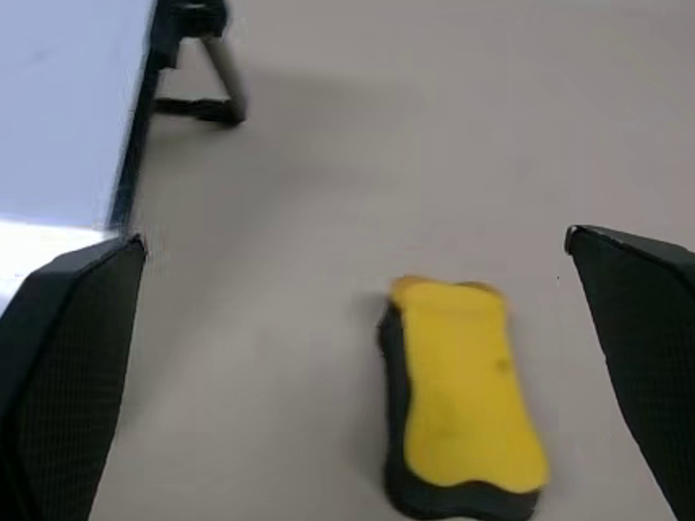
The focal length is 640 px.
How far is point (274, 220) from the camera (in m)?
0.28
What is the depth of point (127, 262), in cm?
9.7
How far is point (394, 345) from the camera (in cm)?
21.7
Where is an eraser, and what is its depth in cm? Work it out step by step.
Location: (464, 402)
Opposite edges: (459, 283), (468, 518)
Size in pixels = sqrt((468 - 459)^2 + (518 - 283)^2) = 235 px
Real size: about 7.8 cm
Distance = focal length * real size / size in pixels = 640 * 7.8 / 235 = 21.2 cm
